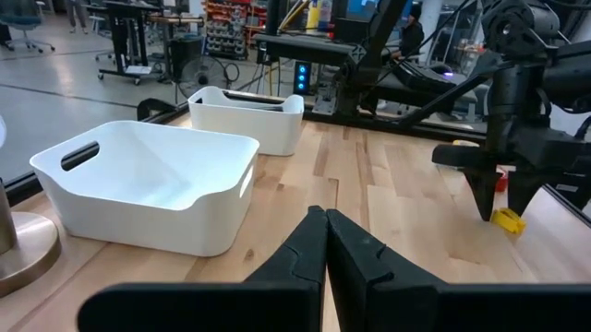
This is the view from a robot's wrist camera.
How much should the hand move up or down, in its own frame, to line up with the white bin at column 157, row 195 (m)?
down: 0.105 metres

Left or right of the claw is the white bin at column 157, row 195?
left

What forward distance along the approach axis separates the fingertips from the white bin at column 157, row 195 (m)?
0.246 metres

